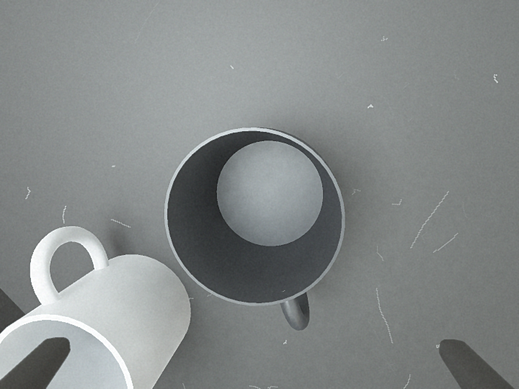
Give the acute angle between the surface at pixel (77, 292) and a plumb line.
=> 0 deg
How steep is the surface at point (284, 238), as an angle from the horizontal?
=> 0 deg
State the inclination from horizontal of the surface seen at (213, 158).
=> 82 deg
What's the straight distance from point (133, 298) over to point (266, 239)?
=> 9.7 centimetres
